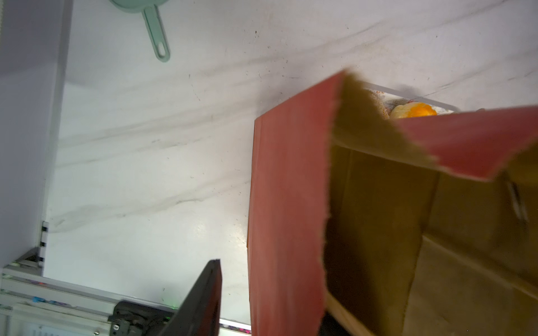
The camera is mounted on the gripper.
1. How far forward must the end effector still travel before its fingertips come level with the green brush at (157, 38)?
(A) 103.4 cm
(B) 56.0 cm
(C) 30.3 cm
C
2. For alignment with the green brush at (157, 38), would you move the gripper left or right?
(A) left
(B) right
A
3. How far up or down in the gripper frame must the TCP shift to be aligned with the green brush at (157, 38)?
(A) up 12.3 cm
(B) down 12.3 cm
A
